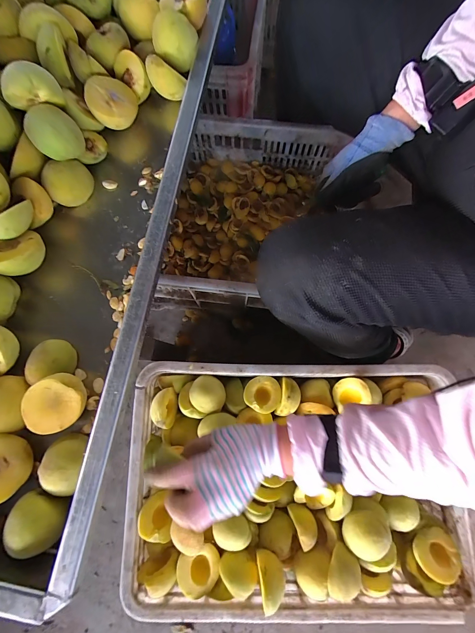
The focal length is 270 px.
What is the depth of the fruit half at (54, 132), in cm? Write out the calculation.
Opposite edges: (28, 109), (80, 156)
Actual span ≈ 9.0 cm
Span in pixels = √((80 - 28)² + (156 - 109)²) = 70 px
Depth = focal length · actual span / span in pixels = 270 · 9.0 / 70 = 34.7 cm
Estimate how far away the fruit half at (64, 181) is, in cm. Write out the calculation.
Opposite edges: (41, 183), (94, 183)
Actual span ≈ 7.1 cm
Span in pixels = 94 - 41 = 53 px
Depth = focal length · actual span / span in pixels = 270 · 7.1 / 53 = 36.2 cm
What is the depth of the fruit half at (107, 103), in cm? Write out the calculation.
Opposite edges: (111, 77), (111, 129)
Actual span ≈ 7.3 cm
Span in pixels = 129 - 77 = 52 px
Depth = focal length · actual span / span in pixels = 270 · 7.3 / 52 = 37.9 cm
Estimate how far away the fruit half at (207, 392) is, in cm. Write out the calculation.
Opposite edges: (206, 375), (206, 414)
Actual span ≈ 6.6 cm
Span in pixels = 414 - 375 = 39 px
Depth = focal length · actual span / span in pixels = 270 · 6.6 / 39 = 45.7 cm
